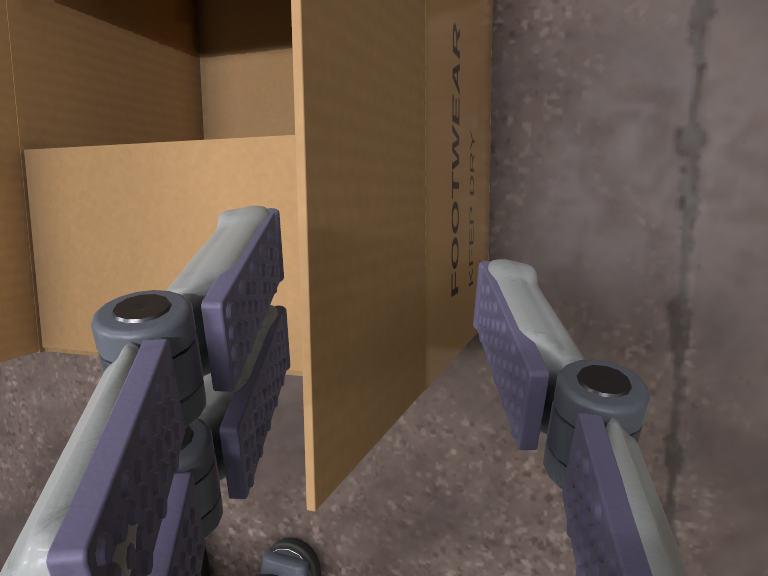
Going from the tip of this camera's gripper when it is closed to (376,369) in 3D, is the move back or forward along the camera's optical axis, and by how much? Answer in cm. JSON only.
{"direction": "forward", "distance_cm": 15.9}

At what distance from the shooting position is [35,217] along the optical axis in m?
0.477

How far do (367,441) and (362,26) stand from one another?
190 millimetres

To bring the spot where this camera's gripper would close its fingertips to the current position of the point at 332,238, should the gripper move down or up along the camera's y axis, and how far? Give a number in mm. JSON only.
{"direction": "up", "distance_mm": 29}

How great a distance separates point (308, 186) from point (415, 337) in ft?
0.532

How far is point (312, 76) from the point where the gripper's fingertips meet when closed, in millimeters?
122

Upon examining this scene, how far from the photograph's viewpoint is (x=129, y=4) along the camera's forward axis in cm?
57.4

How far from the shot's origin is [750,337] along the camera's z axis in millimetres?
533

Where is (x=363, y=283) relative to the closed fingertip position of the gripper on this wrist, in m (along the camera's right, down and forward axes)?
(-0.009, -0.011, 0.138)

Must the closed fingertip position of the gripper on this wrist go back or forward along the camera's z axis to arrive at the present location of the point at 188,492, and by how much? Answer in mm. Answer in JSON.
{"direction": "back", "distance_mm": 38}

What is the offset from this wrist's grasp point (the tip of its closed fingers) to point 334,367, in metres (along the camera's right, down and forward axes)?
(-0.020, 0.024, 0.110)

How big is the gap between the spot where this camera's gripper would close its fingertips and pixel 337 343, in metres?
0.115

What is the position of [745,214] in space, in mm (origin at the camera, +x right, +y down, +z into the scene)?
(321, -65, 521)

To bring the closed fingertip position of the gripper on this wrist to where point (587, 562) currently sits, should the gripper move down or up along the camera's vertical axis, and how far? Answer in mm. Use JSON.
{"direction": "down", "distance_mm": 29}

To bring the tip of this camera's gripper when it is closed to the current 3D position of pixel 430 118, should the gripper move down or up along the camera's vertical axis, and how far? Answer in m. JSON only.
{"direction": "up", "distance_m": 0.115}

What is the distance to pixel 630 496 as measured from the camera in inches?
3.03

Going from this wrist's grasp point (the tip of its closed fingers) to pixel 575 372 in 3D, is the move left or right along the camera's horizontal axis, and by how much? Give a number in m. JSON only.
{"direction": "right", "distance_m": 0.033}

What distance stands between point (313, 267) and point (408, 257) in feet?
0.399

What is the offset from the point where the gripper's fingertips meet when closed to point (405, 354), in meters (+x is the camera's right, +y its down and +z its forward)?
(0.013, 0.029, 0.204)

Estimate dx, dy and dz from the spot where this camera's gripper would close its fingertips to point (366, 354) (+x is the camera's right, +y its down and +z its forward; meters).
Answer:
(-0.007, 0.022, 0.145)
